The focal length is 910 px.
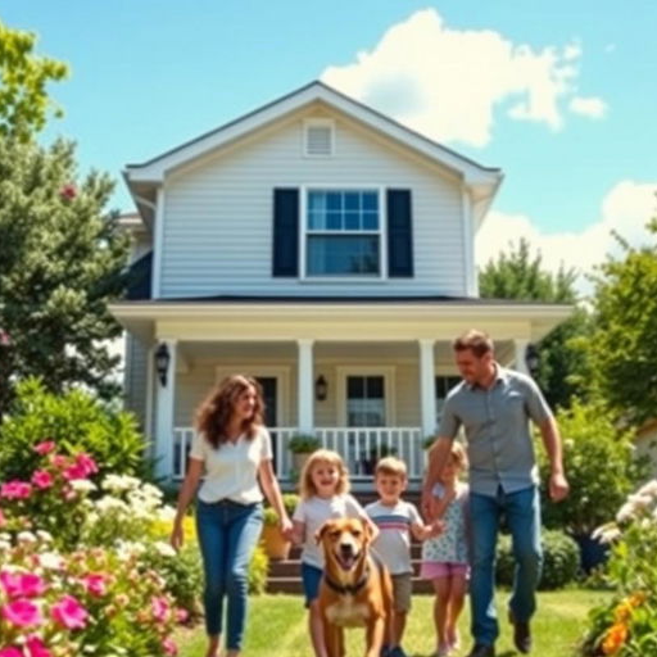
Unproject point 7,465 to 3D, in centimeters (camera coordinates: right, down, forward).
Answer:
(-402, 171, 1144)

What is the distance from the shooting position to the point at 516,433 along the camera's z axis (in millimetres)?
5272

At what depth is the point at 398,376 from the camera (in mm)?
16755

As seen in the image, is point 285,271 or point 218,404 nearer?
point 218,404

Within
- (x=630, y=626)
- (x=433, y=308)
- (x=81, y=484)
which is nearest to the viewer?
(x=630, y=626)

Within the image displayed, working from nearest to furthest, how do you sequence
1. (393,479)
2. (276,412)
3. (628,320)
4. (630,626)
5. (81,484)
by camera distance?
(630,626)
(393,479)
(81,484)
(628,320)
(276,412)

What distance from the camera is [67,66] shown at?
1602 cm

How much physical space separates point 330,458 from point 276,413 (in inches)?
451

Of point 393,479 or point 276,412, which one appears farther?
point 276,412

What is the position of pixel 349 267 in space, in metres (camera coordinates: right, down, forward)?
(0.37, -1.06, 15.92)

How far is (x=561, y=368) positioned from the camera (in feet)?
88.2

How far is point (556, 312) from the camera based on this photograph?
14.0m

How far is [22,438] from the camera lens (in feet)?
37.9

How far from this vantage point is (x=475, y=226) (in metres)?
17.7

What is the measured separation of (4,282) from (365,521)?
1313cm

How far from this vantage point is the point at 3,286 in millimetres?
16430

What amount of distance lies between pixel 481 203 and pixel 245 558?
13.1 meters

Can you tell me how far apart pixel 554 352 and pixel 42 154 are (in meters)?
15.6

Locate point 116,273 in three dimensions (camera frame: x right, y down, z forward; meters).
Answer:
(-4.09, -1.05, 17.69)

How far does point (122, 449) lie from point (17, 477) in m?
1.36

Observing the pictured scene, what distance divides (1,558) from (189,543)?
5221 mm

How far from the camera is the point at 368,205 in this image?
1628cm

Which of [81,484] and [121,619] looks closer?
[121,619]
